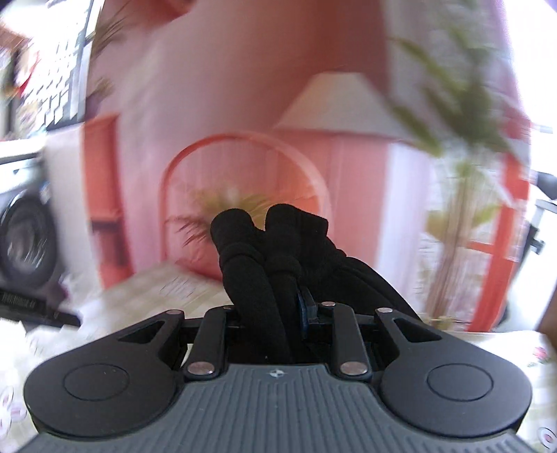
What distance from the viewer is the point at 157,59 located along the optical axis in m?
0.490

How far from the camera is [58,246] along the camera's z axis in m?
1.173

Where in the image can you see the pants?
(265, 251)

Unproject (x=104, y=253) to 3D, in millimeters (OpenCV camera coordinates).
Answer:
(-527, 73, 675)

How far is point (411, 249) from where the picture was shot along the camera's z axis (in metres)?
0.488

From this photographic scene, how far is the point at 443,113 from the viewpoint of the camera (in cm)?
39.6

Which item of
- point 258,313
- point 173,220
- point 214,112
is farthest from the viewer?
point 173,220

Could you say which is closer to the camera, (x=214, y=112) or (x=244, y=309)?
(x=244, y=309)

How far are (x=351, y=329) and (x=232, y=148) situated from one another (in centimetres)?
49.7

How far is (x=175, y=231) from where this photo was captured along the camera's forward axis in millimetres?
608

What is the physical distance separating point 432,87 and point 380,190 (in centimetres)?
24.1

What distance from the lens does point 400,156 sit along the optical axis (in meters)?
0.444

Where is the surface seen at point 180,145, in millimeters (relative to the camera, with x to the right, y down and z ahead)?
(-218, -188, 541)

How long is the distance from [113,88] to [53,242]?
1.169 m

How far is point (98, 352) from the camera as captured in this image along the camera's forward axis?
53 millimetres

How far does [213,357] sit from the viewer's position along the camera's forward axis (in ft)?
0.202

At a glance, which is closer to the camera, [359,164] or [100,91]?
[359,164]

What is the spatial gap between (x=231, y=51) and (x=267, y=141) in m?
0.220
